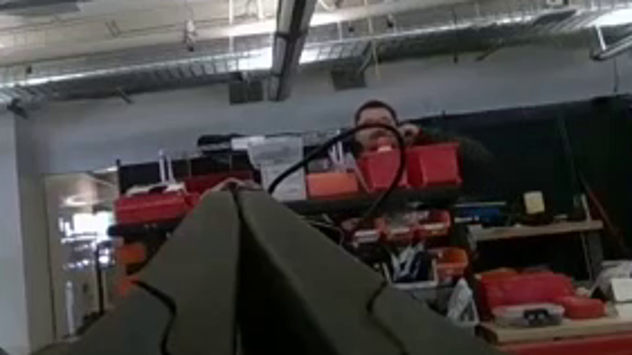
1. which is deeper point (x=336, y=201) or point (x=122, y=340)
point (x=336, y=201)
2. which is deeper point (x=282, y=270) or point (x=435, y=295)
point (x=435, y=295)
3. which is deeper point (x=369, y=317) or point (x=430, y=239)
point (x=430, y=239)
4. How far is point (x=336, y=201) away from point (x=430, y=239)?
roughly 30.6 cm
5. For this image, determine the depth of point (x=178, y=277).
roughly 7.4 cm
